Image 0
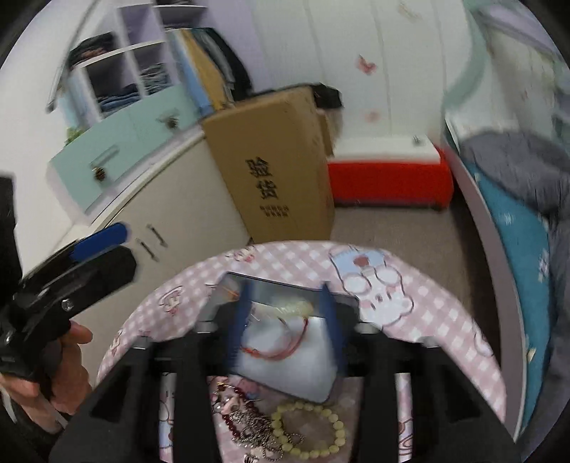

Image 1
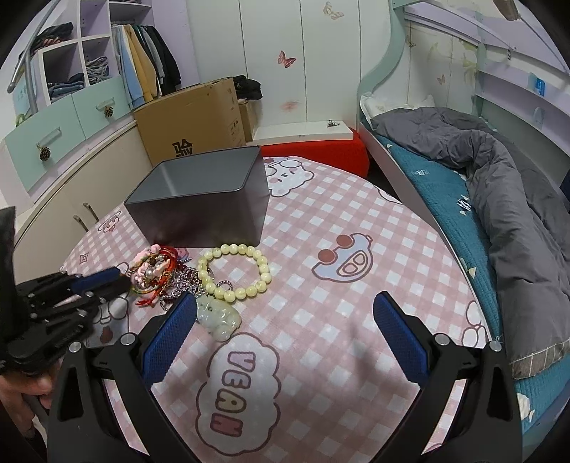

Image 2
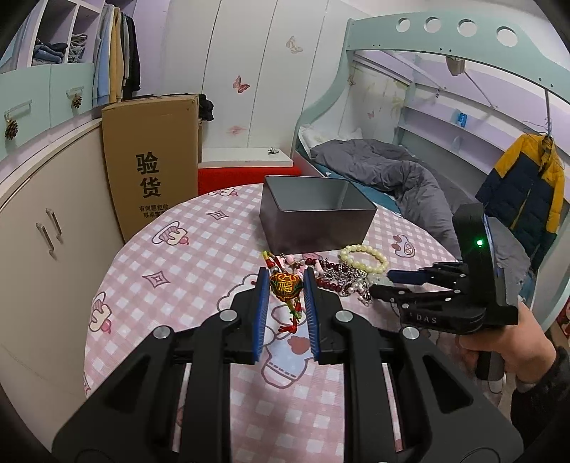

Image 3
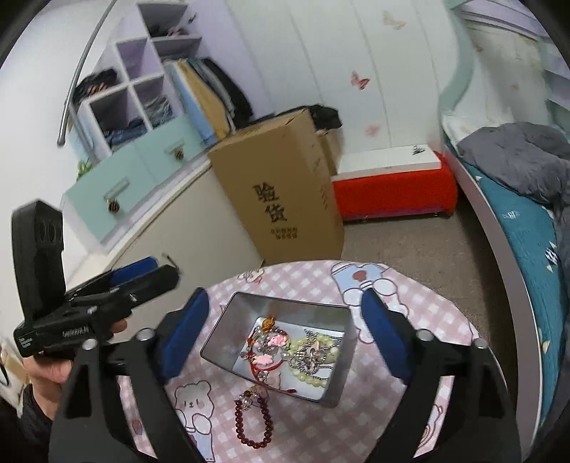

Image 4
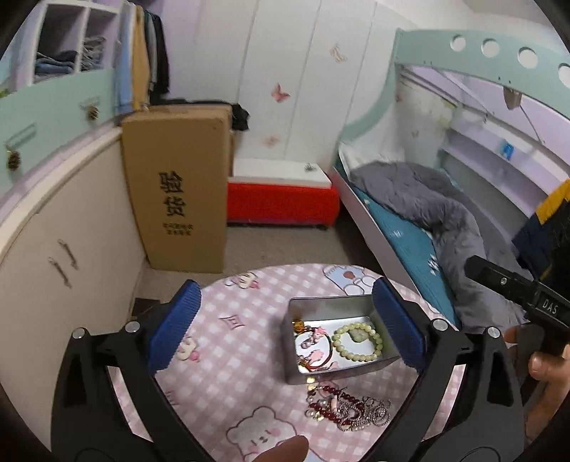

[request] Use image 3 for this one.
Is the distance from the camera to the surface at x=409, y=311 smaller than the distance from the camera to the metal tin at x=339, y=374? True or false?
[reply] False
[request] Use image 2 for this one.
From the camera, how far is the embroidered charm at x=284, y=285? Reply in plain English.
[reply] The depth of the embroidered charm at x=284, y=285 is 4.7in.
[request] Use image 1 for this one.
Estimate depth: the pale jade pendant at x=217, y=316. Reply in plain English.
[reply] Measured from the camera, the pale jade pendant at x=217, y=316 is 6.4in away.
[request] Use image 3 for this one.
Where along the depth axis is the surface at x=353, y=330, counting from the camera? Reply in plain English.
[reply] The surface at x=353, y=330 appears at a camera distance of 7.8in.
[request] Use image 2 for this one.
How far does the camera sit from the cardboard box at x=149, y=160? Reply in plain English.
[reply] The camera depth at the cardboard box at x=149, y=160 is 31.3in.
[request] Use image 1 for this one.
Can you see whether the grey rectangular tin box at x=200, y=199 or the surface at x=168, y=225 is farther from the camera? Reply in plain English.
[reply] Checking the grey rectangular tin box at x=200, y=199 against the surface at x=168, y=225, the farther from the camera turns out to be the surface at x=168, y=225.
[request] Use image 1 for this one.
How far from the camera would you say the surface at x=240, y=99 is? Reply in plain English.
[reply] Along the camera's viewing axis, the surface at x=240, y=99 is 43.3in out.
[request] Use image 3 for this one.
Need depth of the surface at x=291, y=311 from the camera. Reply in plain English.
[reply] From where the picture was taken, the surface at x=291, y=311 is about 9.3in away.
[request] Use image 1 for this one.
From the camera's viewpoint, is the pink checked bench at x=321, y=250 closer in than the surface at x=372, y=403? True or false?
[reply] False
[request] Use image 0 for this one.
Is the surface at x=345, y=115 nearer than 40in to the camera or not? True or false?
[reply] False
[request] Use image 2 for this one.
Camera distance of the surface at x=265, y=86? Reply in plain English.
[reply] Relative to the camera, the surface at x=265, y=86 sits at a depth of 55.1in.
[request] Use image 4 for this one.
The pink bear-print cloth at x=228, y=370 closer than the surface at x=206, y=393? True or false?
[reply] False
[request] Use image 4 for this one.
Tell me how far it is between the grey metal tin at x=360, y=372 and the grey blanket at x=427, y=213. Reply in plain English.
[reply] The real-world distance between the grey metal tin at x=360, y=372 and the grey blanket at x=427, y=213 is approximately 43.2in.
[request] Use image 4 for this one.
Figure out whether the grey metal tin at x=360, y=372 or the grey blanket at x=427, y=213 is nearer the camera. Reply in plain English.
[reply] Measured from the camera, the closer of the grey blanket at x=427, y=213 and the grey metal tin at x=360, y=372 is the grey metal tin.
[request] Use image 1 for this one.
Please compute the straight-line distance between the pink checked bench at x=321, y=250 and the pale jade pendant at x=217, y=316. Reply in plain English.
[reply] The distance of the pink checked bench at x=321, y=250 from the pale jade pendant at x=217, y=316 is about 4.3in.
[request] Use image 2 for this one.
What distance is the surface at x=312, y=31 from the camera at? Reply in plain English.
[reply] The range from the camera to the surface at x=312, y=31 is 47.4in.
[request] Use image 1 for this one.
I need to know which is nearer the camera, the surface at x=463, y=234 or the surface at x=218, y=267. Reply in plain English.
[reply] Looking at the surface at x=463, y=234 and the surface at x=218, y=267, what sits nearer the lens is the surface at x=218, y=267.
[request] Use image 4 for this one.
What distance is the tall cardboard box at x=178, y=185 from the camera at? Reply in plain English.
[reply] The tall cardboard box at x=178, y=185 lies at roughly 32.2in from the camera.
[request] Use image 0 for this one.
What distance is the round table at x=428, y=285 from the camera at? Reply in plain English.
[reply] The distance from the camera to the round table at x=428, y=285 is 8.3in.
